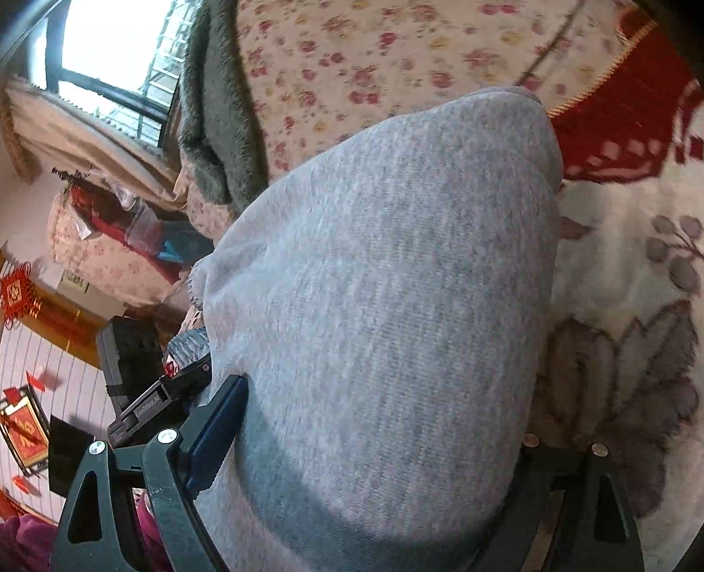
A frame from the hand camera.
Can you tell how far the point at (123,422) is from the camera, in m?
About 0.137 m from the camera.
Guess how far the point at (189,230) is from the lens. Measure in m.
1.131 m, roughly.
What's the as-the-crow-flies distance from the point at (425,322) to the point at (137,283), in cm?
They're about 190.6 cm apart.
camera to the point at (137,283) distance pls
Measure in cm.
Approximately 138.3 cm.
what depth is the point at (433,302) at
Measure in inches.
Close to 2.7 in.
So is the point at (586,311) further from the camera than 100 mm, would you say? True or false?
true
